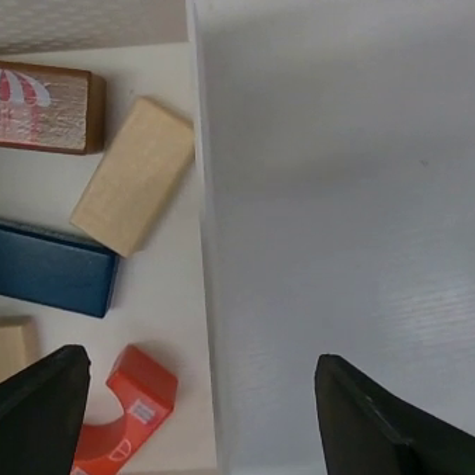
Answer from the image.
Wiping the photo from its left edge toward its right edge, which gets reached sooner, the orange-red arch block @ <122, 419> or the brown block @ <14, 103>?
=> the brown block
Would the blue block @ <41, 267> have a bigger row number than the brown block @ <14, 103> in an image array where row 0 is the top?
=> yes
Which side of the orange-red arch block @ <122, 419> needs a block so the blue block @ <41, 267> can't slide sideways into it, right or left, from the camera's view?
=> left
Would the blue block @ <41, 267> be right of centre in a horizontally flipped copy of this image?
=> yes
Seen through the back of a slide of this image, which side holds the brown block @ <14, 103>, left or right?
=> right
